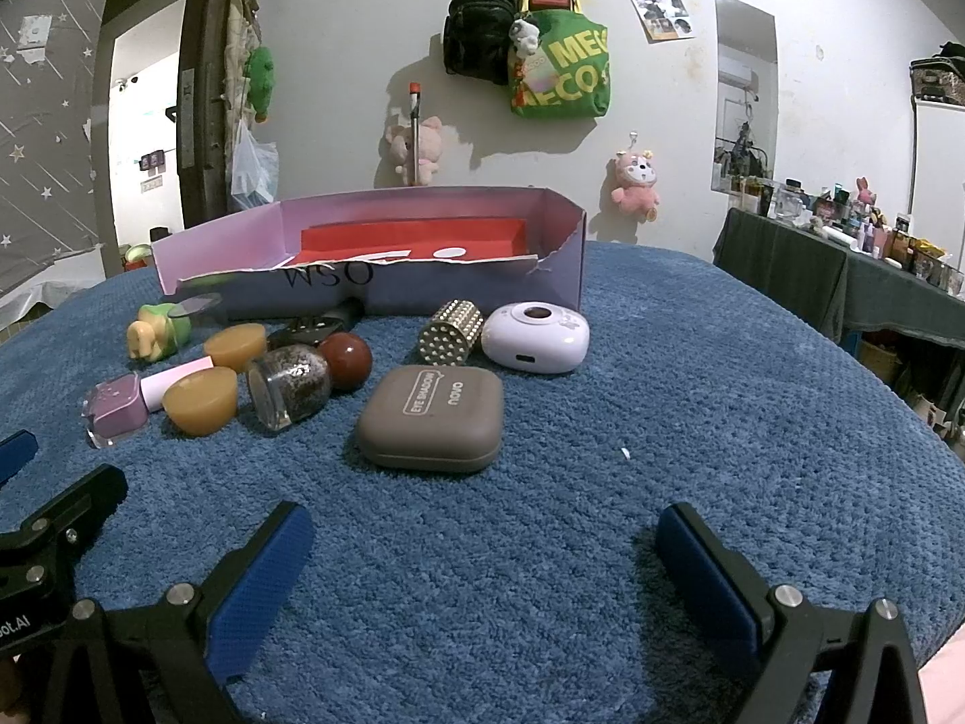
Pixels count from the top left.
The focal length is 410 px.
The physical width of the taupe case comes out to 0.047 meters.
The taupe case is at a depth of 0.130 meters.
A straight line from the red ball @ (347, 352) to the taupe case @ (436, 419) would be 0.062 meters long.
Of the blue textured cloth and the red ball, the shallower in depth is the blue textured cloth.
